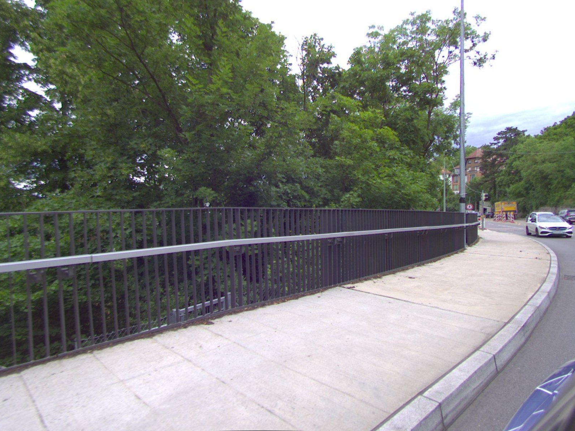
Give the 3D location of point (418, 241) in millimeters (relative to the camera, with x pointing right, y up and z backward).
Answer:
(3220, -619, -9088)

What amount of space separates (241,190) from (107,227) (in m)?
2.93

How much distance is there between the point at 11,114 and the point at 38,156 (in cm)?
232

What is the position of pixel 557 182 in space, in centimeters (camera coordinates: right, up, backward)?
(4246, 504, -5962)

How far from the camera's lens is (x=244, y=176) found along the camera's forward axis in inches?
321

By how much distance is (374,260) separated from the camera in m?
7.26

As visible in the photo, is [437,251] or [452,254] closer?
[437,251]

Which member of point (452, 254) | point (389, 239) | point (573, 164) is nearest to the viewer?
point (389, 239)

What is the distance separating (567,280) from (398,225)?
402cm

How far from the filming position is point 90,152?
822 centimetres

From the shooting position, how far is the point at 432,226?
9.36 m

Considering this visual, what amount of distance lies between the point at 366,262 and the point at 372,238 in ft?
1.52

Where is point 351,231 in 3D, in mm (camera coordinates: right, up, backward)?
(1100, -267, -6312)

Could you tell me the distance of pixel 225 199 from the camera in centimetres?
777

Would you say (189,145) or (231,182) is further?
(231,182)

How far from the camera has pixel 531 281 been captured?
289 inches

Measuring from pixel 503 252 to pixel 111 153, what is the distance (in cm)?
1208

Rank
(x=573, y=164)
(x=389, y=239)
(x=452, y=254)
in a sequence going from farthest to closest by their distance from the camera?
(x=573, y=164), (x=452, y=254), (x=389, y=239)

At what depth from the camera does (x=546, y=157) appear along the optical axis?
60986 mm

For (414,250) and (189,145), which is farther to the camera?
(414,250)

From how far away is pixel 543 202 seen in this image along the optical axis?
6418 centimetres

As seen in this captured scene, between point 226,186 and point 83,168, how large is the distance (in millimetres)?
3426

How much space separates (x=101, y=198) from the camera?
679cm
